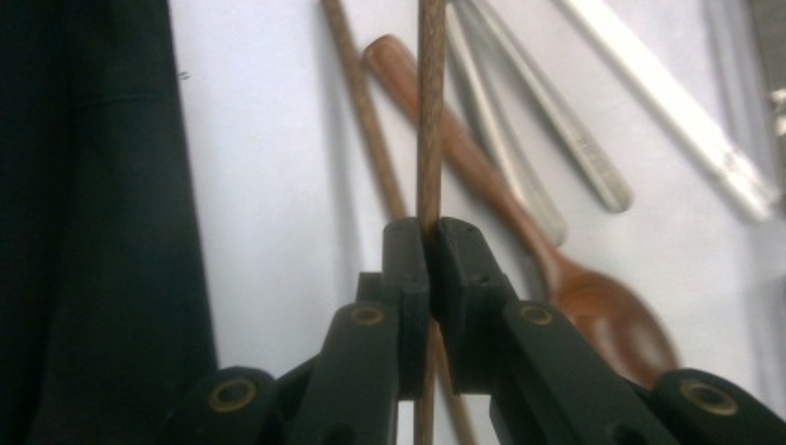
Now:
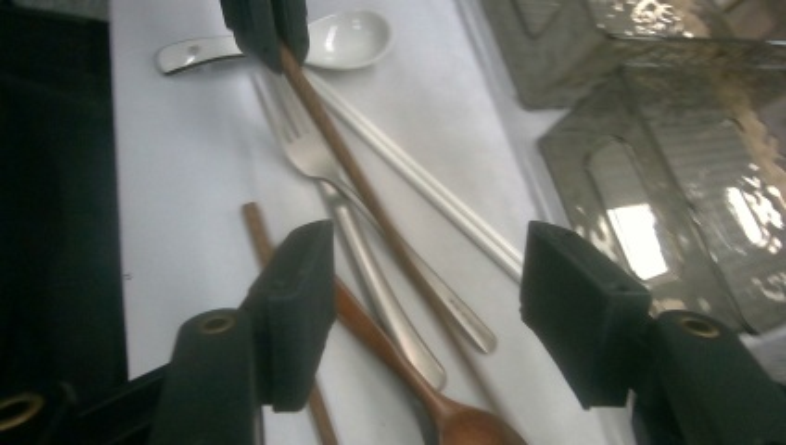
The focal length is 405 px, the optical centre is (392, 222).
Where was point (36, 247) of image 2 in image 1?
[87, 46]
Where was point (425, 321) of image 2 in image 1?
[543, 165]
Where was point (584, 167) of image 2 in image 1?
out of view
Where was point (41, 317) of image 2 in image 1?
[104, 128]
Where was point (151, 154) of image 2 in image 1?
out of view
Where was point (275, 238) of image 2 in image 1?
[360, 40]
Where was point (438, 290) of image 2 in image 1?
[565, 126]
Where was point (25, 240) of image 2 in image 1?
[74, 36]
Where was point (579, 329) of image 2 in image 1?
on the gripper
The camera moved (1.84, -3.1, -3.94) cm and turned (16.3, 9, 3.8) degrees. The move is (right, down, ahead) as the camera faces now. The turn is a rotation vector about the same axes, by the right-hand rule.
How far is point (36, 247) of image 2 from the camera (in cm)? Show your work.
Match in image 1: (87, 46)
Lens distortion: small
Corrected for the turn = (87, 46) rotated by (-16.3, -9, -3.8) degrees = (-5, 179)
Parallax in y = 179 - 247 = -68 px
Pixels from centre = 179 - 222 = -43 px
Depth = (focal length * move down - pixels from centre * move ahead) / parallax = (405 * (-3.1) - (-43) * (-3.94)) / (-68) = (-1255.5 - 169.42) / (-68) = -1424.92 / (-68) = 21.0 cm
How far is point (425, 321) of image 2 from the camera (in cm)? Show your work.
Match in image 1: (543, 165)
Lens distortion: small
Corrected for the turn = (543, 165) rotated by (-16.3, -9, -3.8) degrees = (473, 274)
Parallax in x = 473 - 425 = 48 px
Pixels from centre = 473 - 392 = 81 px
Depth = (focal length * move right - pixels from centre * move ahead) / parallax = (405 * 1.84 - 81 * (-3.94)) / 48 = (745.2 - (-319.14)) / 48 = 1064.34 / 48 = 22.2 cm
